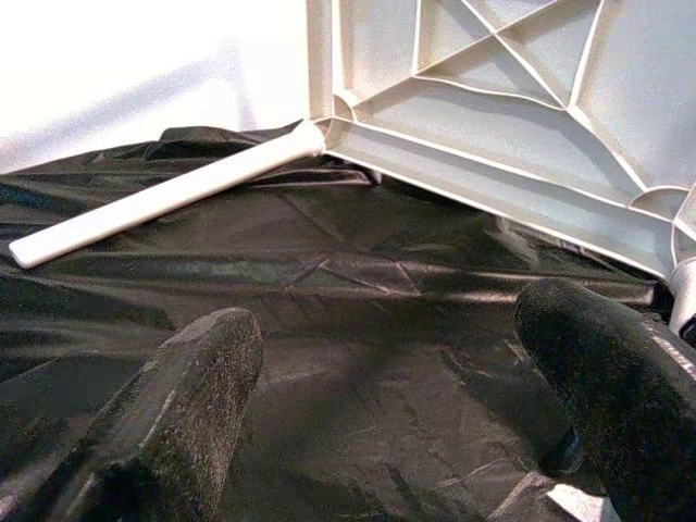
<question>camera-to-table located at (489, 110) minus camera-to-point (178, 381) in meters? Leave out the unit.</question>
<answer>0.377</answer>
<question>How far is point (439, 249) from where the picture was taken in meters? Leave out the unit.</question>
<answer>0.416</answer>
<question>What's the distance to point (78, 212) from the camera position in meters? Leave out the unit.</question>
<answer>0.417</answer>
<question>Compute the depth of point (485, 246) in camera coordinates. (Unit: meters) Leave out the unit.</question>
<answer>0.424</answer>
